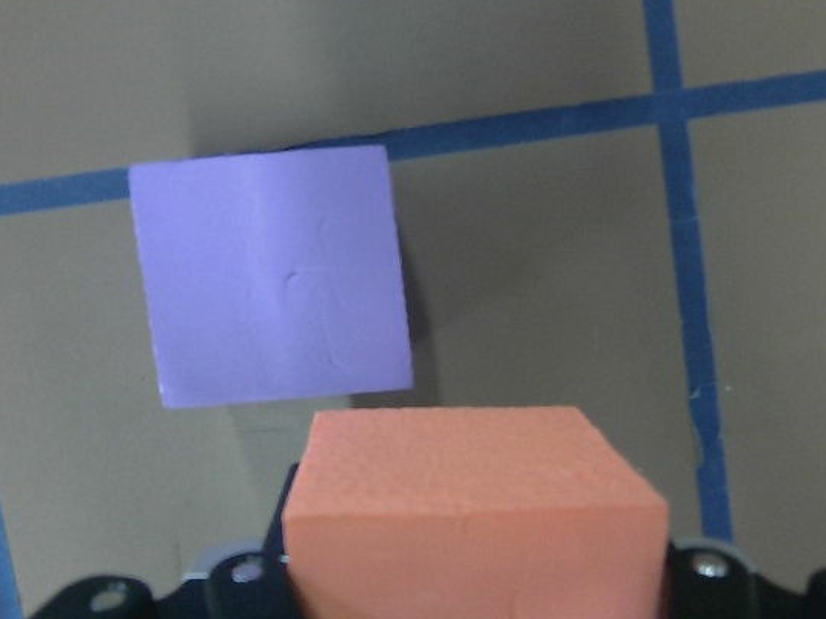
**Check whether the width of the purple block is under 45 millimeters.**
No

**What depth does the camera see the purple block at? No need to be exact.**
It's 173 millimeters away.

